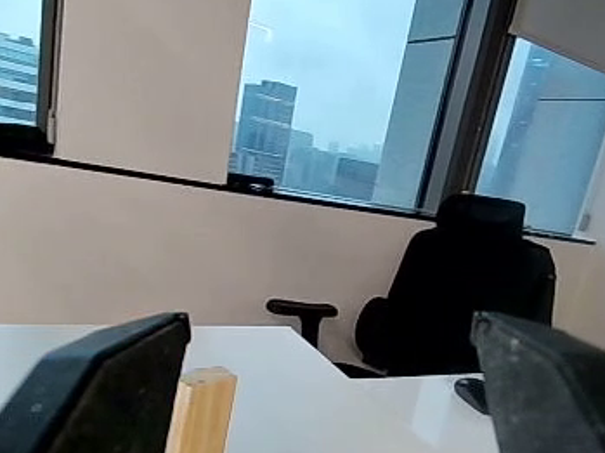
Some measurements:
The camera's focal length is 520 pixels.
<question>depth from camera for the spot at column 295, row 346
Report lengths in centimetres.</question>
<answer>98</answer>
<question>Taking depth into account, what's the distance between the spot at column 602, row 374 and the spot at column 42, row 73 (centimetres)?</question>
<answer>155</answer>
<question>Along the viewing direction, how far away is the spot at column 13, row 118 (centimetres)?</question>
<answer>144</answer>
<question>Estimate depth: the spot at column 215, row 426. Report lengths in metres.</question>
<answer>0.28</answer>
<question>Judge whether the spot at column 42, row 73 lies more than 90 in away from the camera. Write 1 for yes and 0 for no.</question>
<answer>0</answer>
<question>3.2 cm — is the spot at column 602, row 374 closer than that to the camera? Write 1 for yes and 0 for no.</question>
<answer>0</answer>
